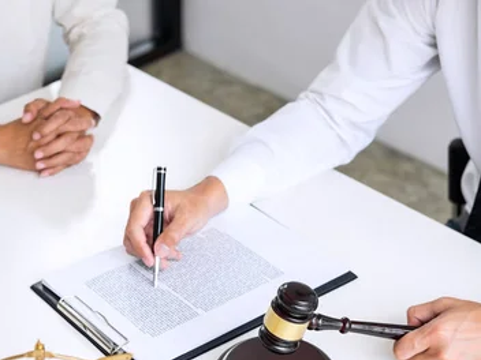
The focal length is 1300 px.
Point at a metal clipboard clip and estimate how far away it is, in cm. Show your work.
Location: (93, 325)
Opposite edges: (62, 299), (122, 348)
Span in the image = sqrt((122 - 62)^2 + (348 - 299)^2) = 77 px
True span: about 6.6 cm
Depth = focal length * true span / span in the image = 1300 * 6.6 / 77 = 111.4 cm
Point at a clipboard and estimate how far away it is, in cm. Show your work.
Location: (119, 340)
Opposite edges: (48, 304), (354, 277)
Span in the image = sqrt((354 - 48)^2 + (304 - 277)^2) = 307 px
True span: about 26.0 cm
Depth = focal length * true span / span in the image = 1300 * 26.0 / 307 = 110.1 cm
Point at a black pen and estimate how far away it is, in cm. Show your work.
Location: (157, 213)
Opposite edges: (155, 287), (160, 167)
Span in the image = sqrt((160 - 155)^2 + (287 - 167)^2) = 120 px
True span: about 10.7 cm
Depth = focal length * true span / span in the image = 1300 * 10.7 / 120 = 115.9 cm
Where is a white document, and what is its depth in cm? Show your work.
Location: (197, 285)
Opposite edges: (60, 296), (347, 269)
Span in the image = sqrt((347 - 60)^2 + (296 - 269)^2) = 288 px
True span: about 25.4 cm
Depth = focal length * true span / span in the image = 1300 * 25.4 / 288 = 114.7 cm
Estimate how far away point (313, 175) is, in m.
1.32
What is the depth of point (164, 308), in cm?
112.1
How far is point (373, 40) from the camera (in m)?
1.34
